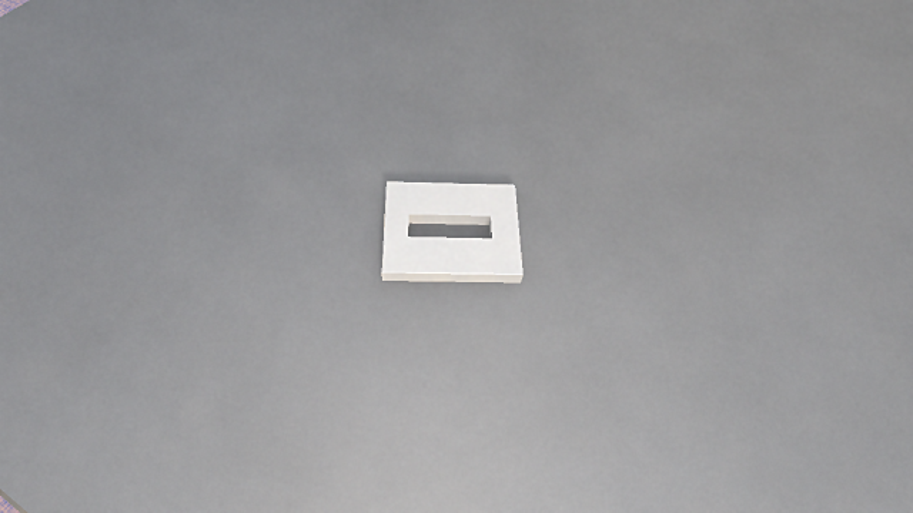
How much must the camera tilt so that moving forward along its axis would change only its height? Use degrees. about 32°
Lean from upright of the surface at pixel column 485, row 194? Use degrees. about 90°
